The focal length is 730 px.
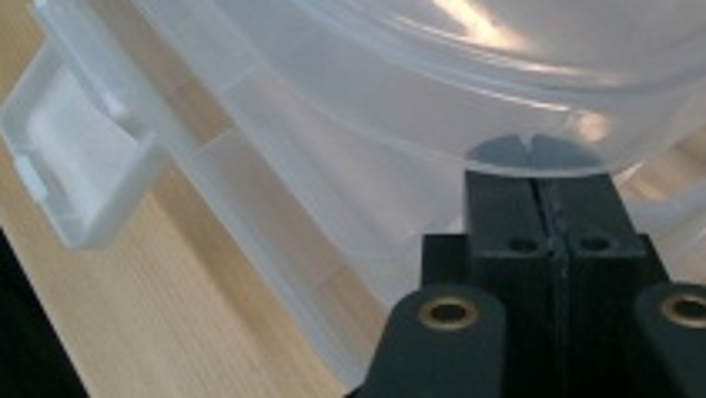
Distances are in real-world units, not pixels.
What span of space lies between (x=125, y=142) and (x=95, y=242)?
3.2 centimetres

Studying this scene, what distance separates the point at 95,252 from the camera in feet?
1.032

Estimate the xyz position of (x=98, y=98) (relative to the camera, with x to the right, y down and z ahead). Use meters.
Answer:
(-0.070, -0.029, 0.215)

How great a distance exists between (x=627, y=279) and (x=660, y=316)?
10 millimetres

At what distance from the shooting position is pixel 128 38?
0.224m

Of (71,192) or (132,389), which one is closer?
(71,192)

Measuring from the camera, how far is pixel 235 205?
18.5cm

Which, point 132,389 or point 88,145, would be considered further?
point 132,389

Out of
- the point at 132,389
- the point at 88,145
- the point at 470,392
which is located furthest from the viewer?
the point at 132,389

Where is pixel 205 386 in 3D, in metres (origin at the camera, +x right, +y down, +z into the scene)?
(-0.051, 0.066, 0.276)

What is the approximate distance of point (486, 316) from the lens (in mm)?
71

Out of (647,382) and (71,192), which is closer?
(647,382)

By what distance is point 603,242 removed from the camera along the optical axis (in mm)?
81

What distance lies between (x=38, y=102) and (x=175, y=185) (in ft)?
0.232

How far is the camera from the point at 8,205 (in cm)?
33.5

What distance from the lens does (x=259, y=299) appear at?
28.6cm

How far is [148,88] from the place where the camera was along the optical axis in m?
0.209

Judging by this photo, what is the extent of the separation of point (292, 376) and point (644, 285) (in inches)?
8.07

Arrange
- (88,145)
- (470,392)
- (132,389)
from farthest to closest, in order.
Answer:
(132,389), (88,145), (470,392)

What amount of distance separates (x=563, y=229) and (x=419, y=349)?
1.07 inches

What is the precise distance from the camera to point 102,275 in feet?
1.014

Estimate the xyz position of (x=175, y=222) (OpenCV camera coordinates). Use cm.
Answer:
(-7.0, 0.9, 31.1)

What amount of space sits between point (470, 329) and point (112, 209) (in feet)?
0.586
